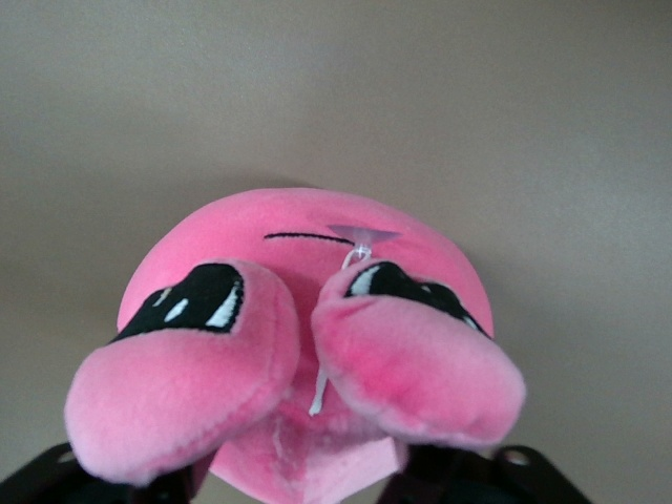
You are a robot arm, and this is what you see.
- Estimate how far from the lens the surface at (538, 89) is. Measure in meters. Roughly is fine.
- Close to 0.24 meters.
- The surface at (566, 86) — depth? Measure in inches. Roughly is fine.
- Close to 10 inches.
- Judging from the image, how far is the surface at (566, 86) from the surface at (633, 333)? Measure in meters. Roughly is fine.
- Looks like 0.17 meters.
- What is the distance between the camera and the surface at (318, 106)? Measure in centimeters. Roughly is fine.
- I'd say 25 centimeters.
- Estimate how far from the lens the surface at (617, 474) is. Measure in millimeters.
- Around 305 millimeters.
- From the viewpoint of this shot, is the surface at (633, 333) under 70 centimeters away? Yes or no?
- Yes
